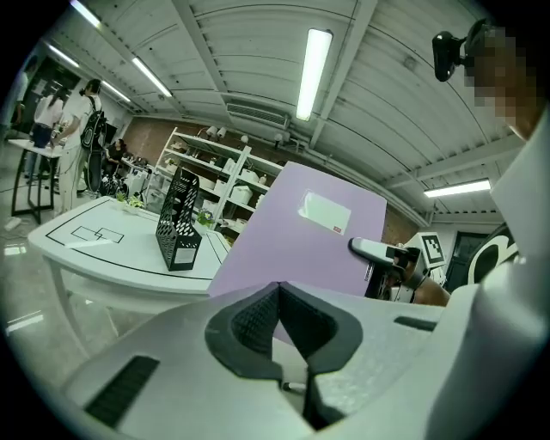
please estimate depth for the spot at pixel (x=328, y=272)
about 0.19 metres

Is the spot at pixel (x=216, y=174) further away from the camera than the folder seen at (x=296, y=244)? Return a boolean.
true

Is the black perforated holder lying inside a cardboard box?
No, it is standing upright on a white table.

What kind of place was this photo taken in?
It looks like an indoor workshop or lab with white tables, shelves and long ceiling lights.

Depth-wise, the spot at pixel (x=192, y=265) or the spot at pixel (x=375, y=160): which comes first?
the spot at pixel (x=192, y=265)

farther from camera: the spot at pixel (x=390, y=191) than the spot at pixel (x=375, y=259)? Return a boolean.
true

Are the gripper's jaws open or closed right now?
The dark jaws are partly open, with a gap between them.

